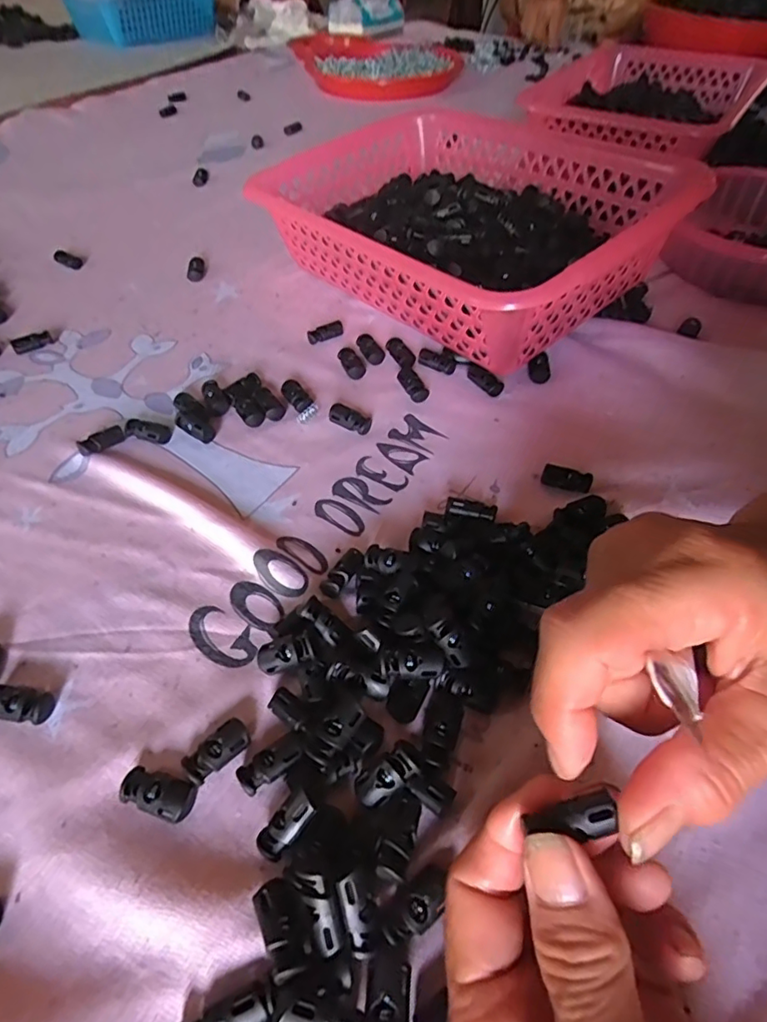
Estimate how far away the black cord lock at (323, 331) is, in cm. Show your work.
Endpoints: (307, 338), (343, 327)
Actual size ≈ 2.9 cm
Size in pixels = sqrt((343 - 307)^2 + (338 - 327)^2) = 38 px
Focal length ≈ 560 px
Distance = focal length * actual size / size in pixels = 560 * 2.9 / 38 = 42.7 cm
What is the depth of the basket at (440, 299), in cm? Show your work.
Endpoints: (245, 184), (650, 273)
Actual size ≈ 33.0 cm
Size in pixels = sqrt((650 - 245)^2 + (273 - 184)^2) = 415 px
Distance = focal length * actual size / size in pixels = 560 * 33.0 / 415 = 44.5 cm
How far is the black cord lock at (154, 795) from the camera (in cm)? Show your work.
Endpoints: (124, 778), (193, 807)
Actual size ≈ 2.9 cm
Size in pixels = sqrt((193 - 124)^2 + (807 - 778)^2) = 75 px
Distance = focal length * actual size / size in pixels = 560 * 2.9 / 75 = 21.7 cm
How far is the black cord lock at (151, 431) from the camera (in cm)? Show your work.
Endpoints: (124, 424), (171, 437)
Actual size ≈ 3.1 cm
Size in pixels = sqrt((171 - 124)^2 + (437 - 424)^2) = 49 px
Distance = focal length * actual size / size in pixels = 560 * 3.1 / 49 = 35.4 cm
